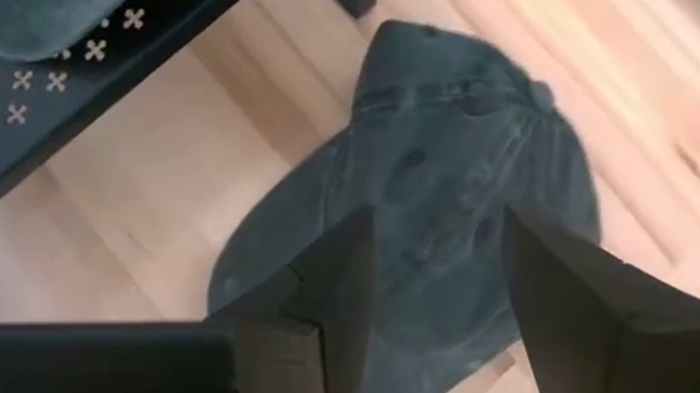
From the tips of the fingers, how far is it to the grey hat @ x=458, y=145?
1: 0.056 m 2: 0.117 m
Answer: 2
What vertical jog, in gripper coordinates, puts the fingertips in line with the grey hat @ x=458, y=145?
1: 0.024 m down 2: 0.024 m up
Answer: 1
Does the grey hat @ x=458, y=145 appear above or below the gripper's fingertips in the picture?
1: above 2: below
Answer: 1
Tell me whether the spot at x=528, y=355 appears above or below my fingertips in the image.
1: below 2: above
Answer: 1
